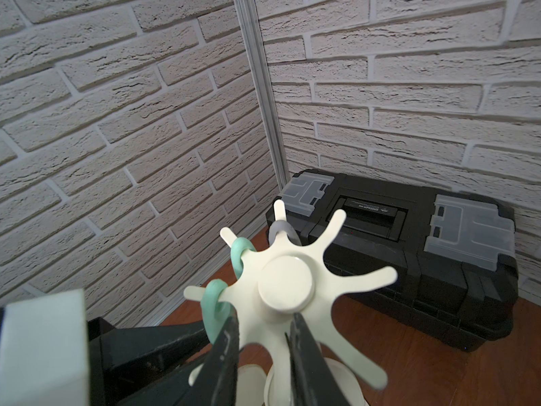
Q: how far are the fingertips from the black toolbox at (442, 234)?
0.38 m

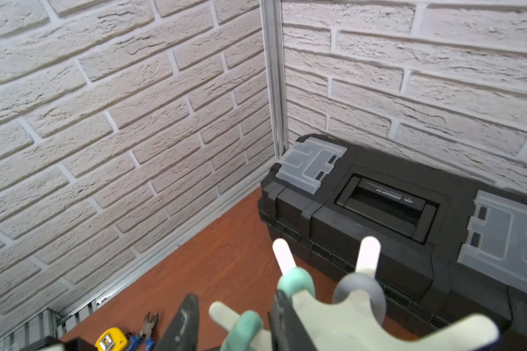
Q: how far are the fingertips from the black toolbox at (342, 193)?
0.36 m

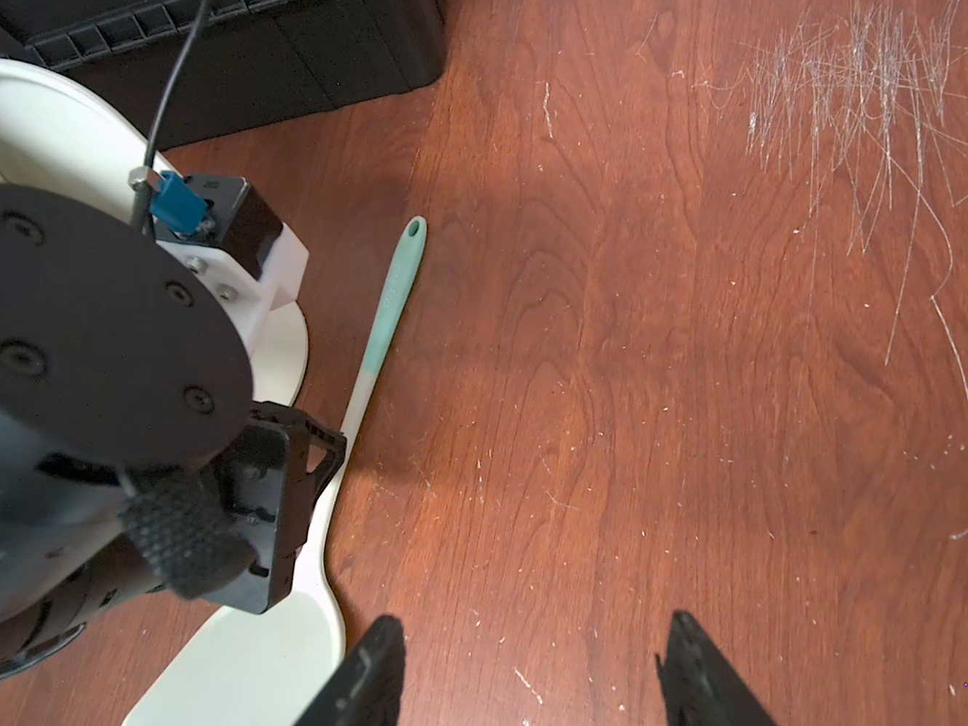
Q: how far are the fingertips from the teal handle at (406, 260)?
0.28 m

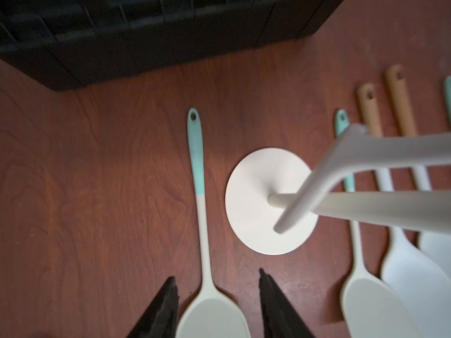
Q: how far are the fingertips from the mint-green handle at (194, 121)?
0.20 m

